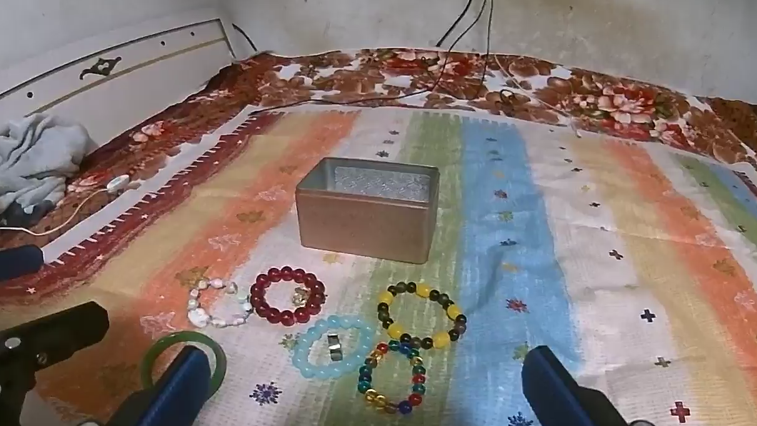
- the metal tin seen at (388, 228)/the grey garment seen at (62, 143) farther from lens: the grey garment
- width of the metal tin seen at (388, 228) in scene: 14.3 centimetres
